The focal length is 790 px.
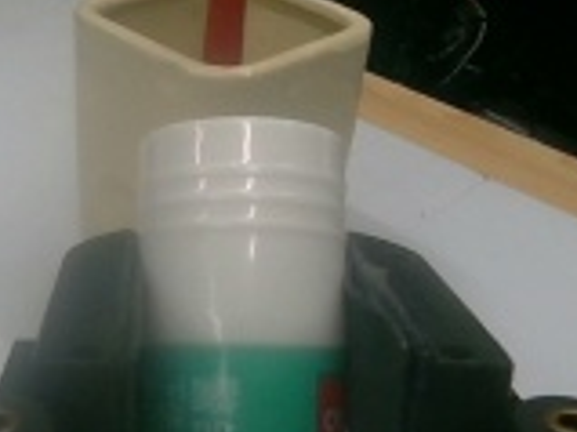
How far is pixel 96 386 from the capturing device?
69 mm

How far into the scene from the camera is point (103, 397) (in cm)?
7.0

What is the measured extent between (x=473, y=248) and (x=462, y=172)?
0.069m

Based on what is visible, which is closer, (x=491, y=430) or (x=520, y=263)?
(x=491, y=430)

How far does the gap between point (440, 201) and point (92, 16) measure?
0.205 meters

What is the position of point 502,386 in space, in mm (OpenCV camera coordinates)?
(19, 15, 73)

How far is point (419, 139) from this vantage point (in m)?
0.490

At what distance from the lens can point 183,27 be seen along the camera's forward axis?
0.301 meters

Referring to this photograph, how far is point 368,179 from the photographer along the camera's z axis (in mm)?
407

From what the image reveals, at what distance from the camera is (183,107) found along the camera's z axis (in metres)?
0.237

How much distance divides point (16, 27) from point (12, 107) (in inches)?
4.52

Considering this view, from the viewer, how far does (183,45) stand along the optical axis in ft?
0.997

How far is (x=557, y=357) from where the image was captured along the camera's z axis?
0.315m

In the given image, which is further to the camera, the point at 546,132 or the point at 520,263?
the point at 546,132

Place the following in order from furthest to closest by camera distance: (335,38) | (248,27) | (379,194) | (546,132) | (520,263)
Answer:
(546,132)
(379,194)
(520,263)
(248,27)
(335,38)

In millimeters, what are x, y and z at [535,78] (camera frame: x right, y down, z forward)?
(588, -331, 2058)

